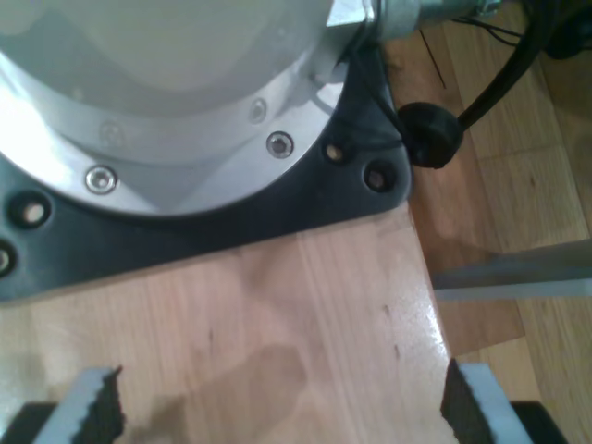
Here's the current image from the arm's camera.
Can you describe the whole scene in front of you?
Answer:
A round metal base with visible screws sits on a black mounting plate at the top of the view, on a light wooden surface. To the right, beyond the edge of that surface, there are black cables, a grey bar and a wood-patterned floor. The two tips of my gripper show at the bottom corners.
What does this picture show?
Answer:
It shows a round, silver-grey metal base bolted to a black plate on a light wooden tabletop, with black cables beside it.
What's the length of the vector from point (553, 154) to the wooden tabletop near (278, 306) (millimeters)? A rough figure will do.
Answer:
1034mm
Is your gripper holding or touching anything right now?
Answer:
No, my gripper is open and empty.
